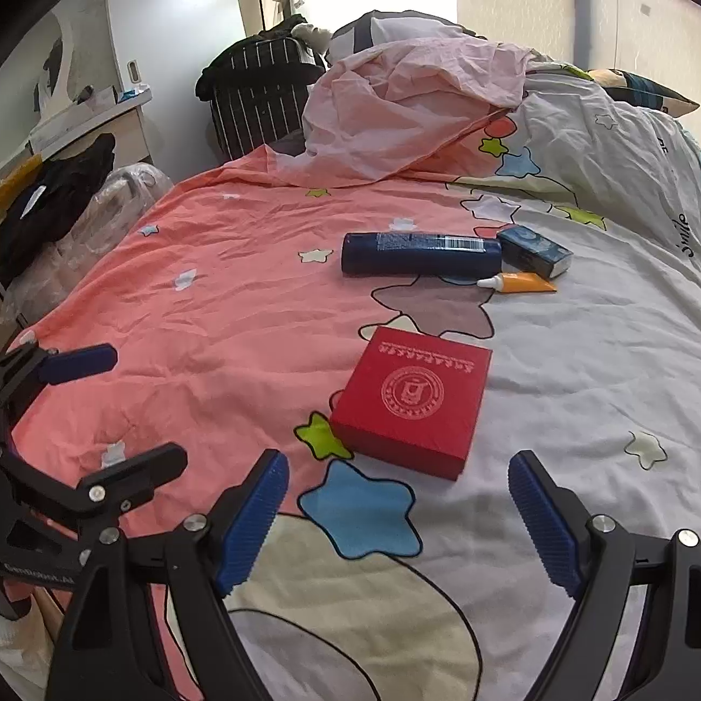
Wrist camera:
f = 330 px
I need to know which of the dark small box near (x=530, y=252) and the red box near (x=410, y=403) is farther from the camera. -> The dark small box is further away.
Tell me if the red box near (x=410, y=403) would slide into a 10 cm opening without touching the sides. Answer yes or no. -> Yes
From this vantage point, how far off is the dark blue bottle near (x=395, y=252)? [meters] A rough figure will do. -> I'd say 0.26 m.
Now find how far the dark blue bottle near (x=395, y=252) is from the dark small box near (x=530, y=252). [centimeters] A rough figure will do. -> I'd say 12 cm.
